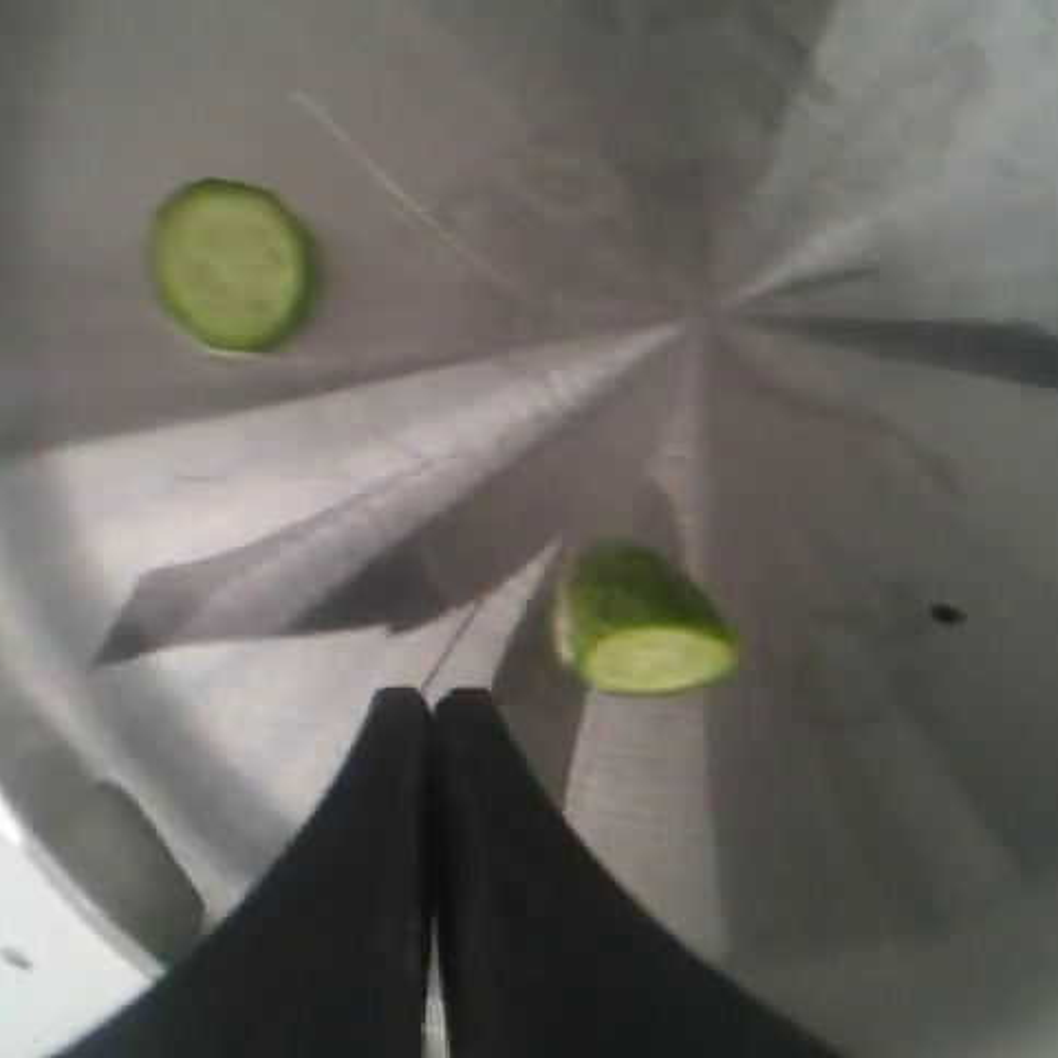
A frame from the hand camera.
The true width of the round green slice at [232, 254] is 2.3 cm.
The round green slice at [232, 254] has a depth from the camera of 15.6 cm.
